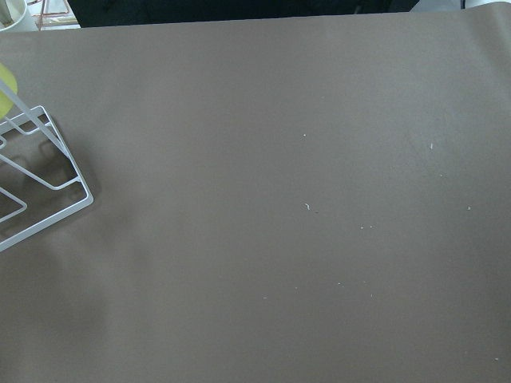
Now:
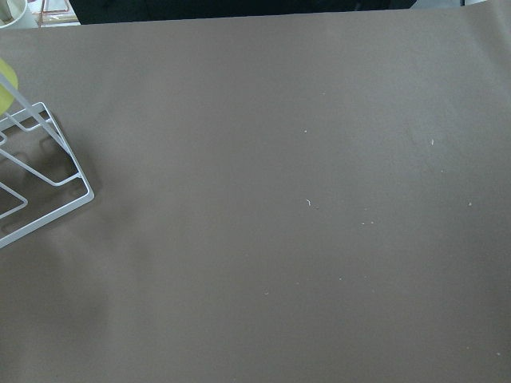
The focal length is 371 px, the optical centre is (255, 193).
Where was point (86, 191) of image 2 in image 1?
[85, 195]
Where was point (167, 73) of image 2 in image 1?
[166, 76]
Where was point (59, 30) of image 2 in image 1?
[58, 33]
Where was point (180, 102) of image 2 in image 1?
[180, 106]
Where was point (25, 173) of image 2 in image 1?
[24, 177]
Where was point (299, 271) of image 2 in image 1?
[297, 276]
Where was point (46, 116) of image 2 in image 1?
[45, 120]
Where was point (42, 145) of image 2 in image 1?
[42, 149]
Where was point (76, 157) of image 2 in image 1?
[75, 161]
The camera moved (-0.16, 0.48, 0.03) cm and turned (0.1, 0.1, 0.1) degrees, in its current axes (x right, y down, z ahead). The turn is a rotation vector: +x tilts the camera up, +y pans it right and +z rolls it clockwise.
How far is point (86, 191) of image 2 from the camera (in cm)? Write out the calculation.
In image 1: (85, 195)
Lens distortion: small
Corrected for the turn = (85, 195) rotated by (-0.1, -0.1, -0.1) degrees = (84, 196)
Parallax in y = 196 - 191 = 5 px, too small to triangulate
Depth by eye ≈ 38.7 cm
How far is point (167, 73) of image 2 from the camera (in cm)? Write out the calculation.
In image 1: (166, 76)
Lens distortion: small
Corrected for the turn = (166, 76) rotated by (-0.1, -0.1, -0.1) degrees = (165, 77)
Parallax in y = 77 - 73 = 4 px, too small to triangulate
Depth by eye ≈ 44.9 cm
